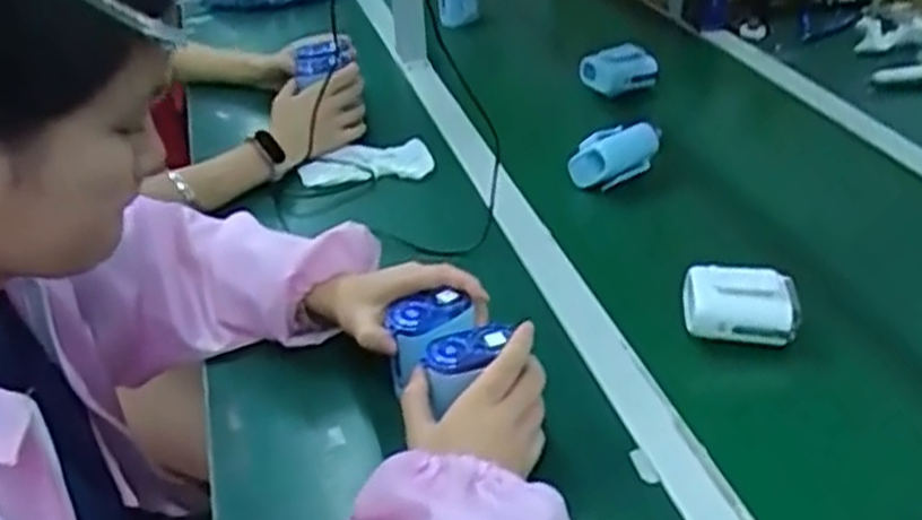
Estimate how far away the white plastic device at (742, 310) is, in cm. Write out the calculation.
Edge pixels: (682, 298), (801, 312)
Real size ≈ 9.6 cm
Size in pixels = √((801 - 682)² + (312 - 298)²) = 120 px
Focal length ≈ 890 px
Depth = focal length · real size / size in pixels = 890 · 9.6 / 120 = 71.2 cm
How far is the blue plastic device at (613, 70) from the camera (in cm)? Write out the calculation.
Edge pixels: (580, 80), (655, 59)
Real size ≈ 9.6 cm
Size in pixels = √((655 - 580)² + (80 - 59)²) = 78 px
Depth = focal length · real size / size in pixels = 890 · 9.6 / 78 = 109.5 cm
